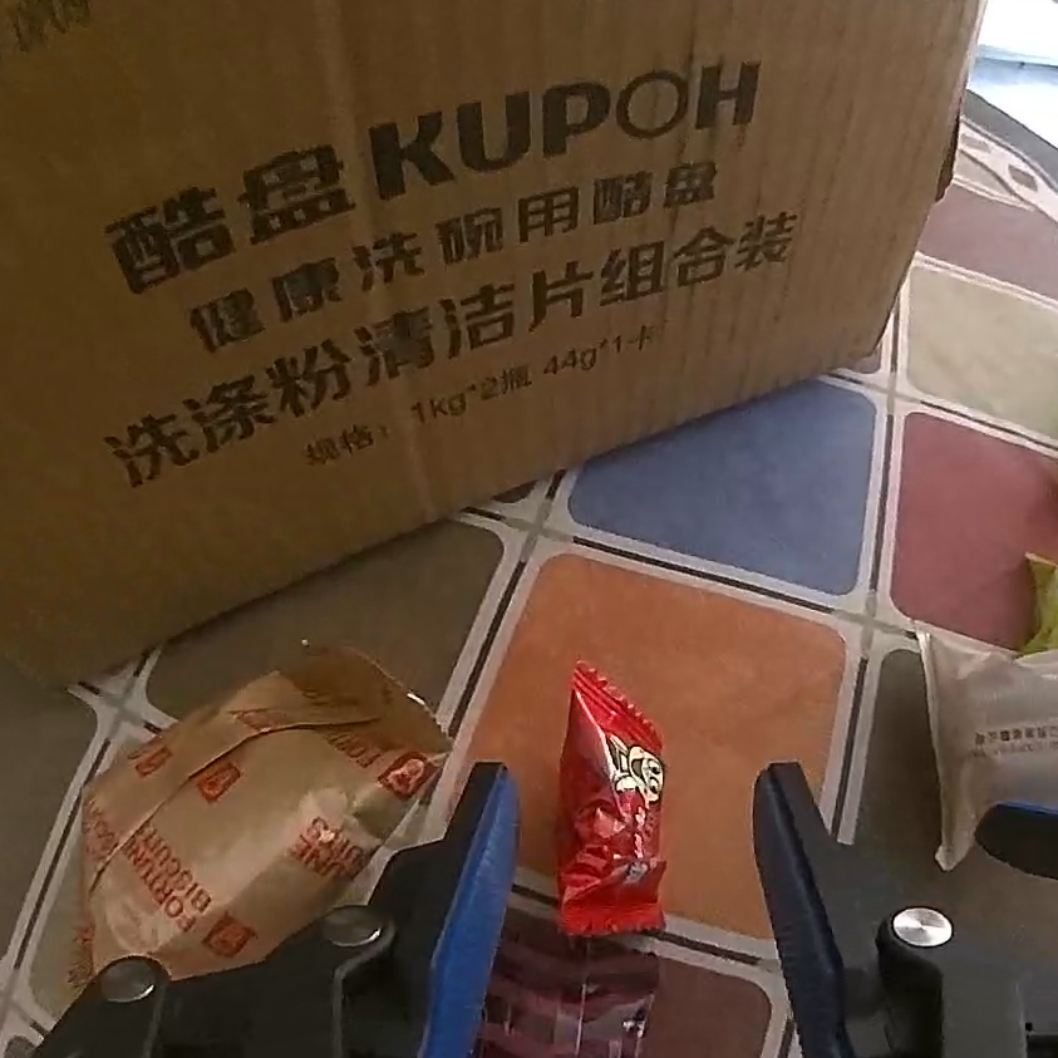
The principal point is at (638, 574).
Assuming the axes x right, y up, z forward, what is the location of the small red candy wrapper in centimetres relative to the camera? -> [-0.4, -3.5, 11.6]
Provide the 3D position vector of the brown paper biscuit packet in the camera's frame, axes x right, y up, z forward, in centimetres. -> [-5.2, -3.2, 9.0]
